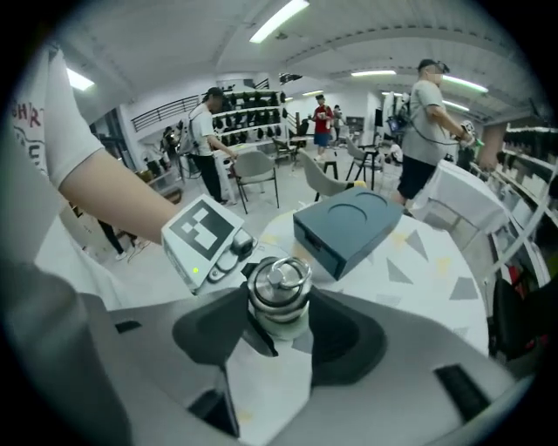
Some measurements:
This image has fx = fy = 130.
closest between the lid at (279, 301) and the blue-grey box at (349, 226):
the lid
closest between the spot at pixel (214, 195) and the spot at pixel (331, 242):
the spot at pixel (331, 242)
closest between the spot at pixel (310, 228) and the spot at pixel (255, 133):
the spot at pixel (310, 228)
closest between the spot at pixel (344, 209) and the spot at pixel (367, 294):
the spot at pixel (367, 294)
